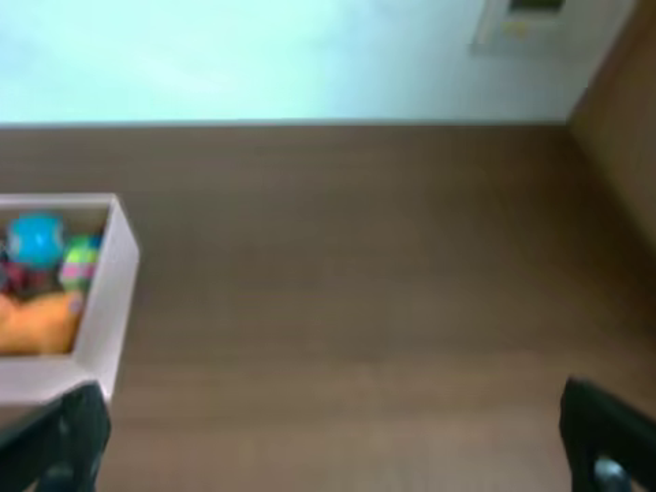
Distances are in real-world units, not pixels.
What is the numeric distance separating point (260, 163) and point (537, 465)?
1.720ft

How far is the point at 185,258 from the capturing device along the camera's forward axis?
561 mm

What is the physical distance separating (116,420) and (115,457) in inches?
1.38

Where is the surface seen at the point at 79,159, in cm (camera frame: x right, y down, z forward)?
(-36.9, -12.9, 65.1)

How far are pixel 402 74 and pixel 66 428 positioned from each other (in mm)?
712

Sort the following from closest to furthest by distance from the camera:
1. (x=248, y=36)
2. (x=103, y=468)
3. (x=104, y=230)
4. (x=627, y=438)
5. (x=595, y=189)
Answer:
(x=627, y=438) < (x=103, y=468) < (x=104, y=230) < (x=248, y=36) < (x=595, y=189)

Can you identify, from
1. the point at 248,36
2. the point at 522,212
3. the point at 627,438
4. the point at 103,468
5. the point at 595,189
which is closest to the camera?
the point at 627,438

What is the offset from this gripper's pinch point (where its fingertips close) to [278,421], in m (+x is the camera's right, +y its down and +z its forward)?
(-0.049, 0.145, 0.359)

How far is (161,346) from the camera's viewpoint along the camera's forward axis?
1.605 ft

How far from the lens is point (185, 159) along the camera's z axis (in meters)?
0.669

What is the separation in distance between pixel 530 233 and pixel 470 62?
28.5 centimetres

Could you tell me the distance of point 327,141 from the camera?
722 millimetres

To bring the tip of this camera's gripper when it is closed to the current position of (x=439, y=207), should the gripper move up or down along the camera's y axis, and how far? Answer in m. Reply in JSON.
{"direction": "up", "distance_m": 0.092}

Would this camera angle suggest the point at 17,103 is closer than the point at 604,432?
No

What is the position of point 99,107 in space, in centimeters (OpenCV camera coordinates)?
(-35.6, -21.6, 68.0)

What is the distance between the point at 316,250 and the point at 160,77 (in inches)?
13.99

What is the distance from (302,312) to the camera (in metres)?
0.531

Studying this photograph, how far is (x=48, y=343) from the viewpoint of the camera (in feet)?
1.284

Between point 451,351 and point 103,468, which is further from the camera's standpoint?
point 451,351

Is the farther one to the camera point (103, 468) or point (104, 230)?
point (104, 230)

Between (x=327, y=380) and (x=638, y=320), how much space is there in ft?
1.346

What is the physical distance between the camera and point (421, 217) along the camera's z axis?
640mm

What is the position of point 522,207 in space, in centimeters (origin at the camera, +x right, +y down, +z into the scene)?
(29.4, -5.9, 67.2)

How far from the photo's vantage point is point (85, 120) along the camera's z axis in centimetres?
69.5

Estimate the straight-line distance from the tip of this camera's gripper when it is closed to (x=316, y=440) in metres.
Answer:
0.386

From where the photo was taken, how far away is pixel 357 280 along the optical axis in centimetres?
56.6

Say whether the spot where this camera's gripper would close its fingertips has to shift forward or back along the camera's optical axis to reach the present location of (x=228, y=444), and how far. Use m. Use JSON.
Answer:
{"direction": "forward", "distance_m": 0.341}
